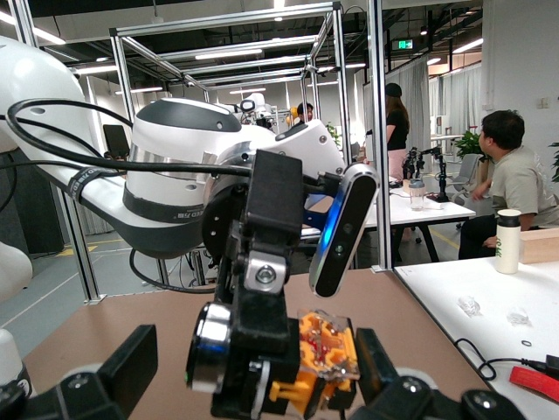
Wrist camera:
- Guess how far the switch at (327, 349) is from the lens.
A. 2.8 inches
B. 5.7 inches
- B. 5.7 inches
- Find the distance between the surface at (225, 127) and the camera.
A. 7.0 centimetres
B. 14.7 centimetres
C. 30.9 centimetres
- C. 30.9 centimetres
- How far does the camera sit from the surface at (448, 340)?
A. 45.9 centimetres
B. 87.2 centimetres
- B. 87.2 centimetres
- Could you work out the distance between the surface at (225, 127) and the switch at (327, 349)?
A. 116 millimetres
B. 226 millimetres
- B. 226 millimetres
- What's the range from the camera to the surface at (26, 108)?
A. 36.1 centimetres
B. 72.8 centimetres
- A. 36.1 centimetres
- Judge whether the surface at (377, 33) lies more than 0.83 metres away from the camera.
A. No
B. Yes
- B. Yes
